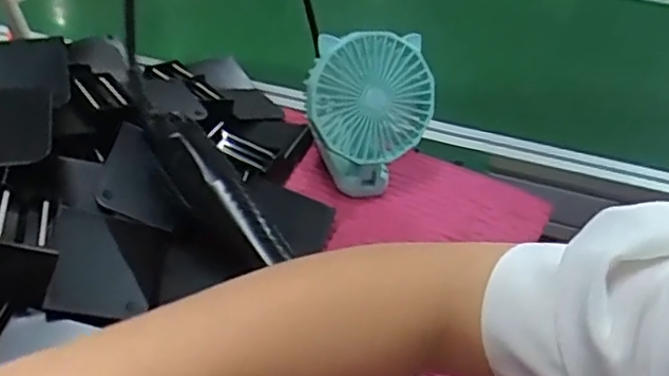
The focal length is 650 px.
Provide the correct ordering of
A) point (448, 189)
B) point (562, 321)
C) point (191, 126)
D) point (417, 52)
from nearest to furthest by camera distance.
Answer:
point (562, 321) < point (191, 126) < point (417, 52) < point (448, 189)

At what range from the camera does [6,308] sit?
35.7cm

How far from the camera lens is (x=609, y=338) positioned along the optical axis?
0.267 m

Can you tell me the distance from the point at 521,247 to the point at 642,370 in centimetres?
8.7

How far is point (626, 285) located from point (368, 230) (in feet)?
0.823

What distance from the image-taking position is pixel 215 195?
0.414 metres

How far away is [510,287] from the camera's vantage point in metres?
0.304

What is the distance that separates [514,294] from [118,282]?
228 millimetres

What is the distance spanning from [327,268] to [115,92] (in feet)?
0.926

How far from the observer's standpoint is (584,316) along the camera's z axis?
0.895ft

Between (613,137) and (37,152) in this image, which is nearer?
(37,152)

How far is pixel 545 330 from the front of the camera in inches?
11.33

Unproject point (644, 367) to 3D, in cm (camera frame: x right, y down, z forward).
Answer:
(12.1, 7.0, 25.5)

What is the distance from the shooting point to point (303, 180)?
0.549 metres

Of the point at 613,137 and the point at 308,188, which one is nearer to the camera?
the point at 308,188

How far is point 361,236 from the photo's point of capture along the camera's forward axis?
1.666 ft

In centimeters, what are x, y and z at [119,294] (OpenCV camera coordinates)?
(-12.6, 6.2, 38.3)

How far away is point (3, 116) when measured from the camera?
16.14 inches

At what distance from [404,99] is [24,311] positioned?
0.994ft

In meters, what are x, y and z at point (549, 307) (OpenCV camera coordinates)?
(0.095, 0.053, 0.288)

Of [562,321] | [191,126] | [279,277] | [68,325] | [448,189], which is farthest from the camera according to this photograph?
[448,189]

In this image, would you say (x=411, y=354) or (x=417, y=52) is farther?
(x=417, y=52)

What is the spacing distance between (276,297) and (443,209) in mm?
252
